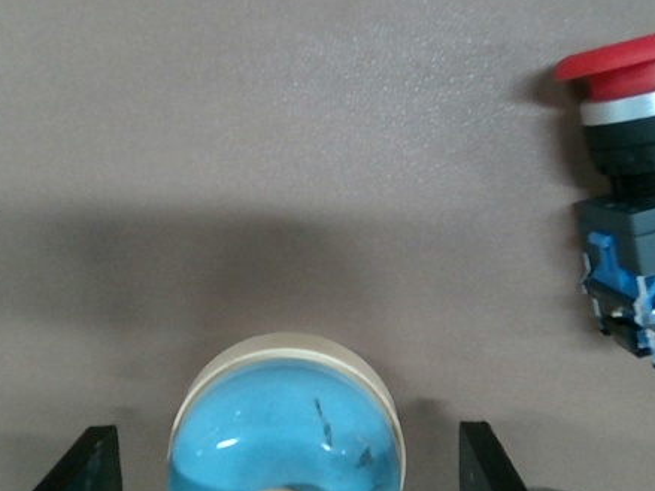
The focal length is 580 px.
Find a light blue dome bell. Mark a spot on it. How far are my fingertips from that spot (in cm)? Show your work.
Where the fingertips would meet: pixel (289, 435), depth ~ 16.4 cm
Light blue dome bell: pixel (288, 460), depth ~ 12.8 cm
Ahead = object depth - fingertip depth = 12.8 - 16.4 = -3.6 cm
Right of the fingertips ~ 0.2 cm
Down from the fingertips ~ -0.7 cm
Distance = sqrt(ahead**2 + right**2 + down**2) = sqrt((-3.6)**2 + 0.2**2 + (-0.7)**2) = 3.7 cm
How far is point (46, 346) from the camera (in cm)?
16.0
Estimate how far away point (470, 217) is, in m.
0.16
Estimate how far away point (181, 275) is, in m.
0.16
